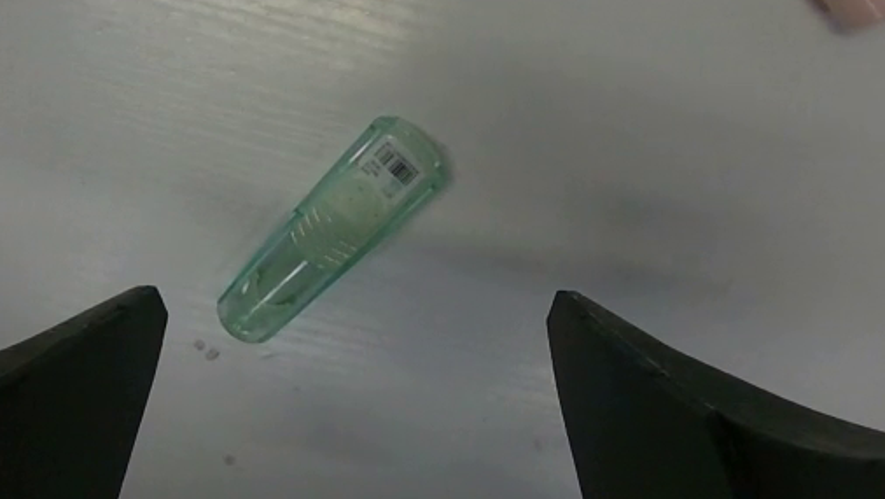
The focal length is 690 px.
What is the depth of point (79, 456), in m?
0.111
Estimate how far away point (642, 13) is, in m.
0.197
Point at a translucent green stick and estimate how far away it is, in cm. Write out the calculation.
Pixel: (334, 228)
Edge pixels: (230, 333), (428, 135)
Size in the image = √((428 − 230)² + (333 − 135)²) = 280 px
Physical size ≈ 8.6 cm
Distance from the camera = focal length × physical size / size in the image = 690 × 8.6 / 280 = 21.2 cm
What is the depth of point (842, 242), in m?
0.208
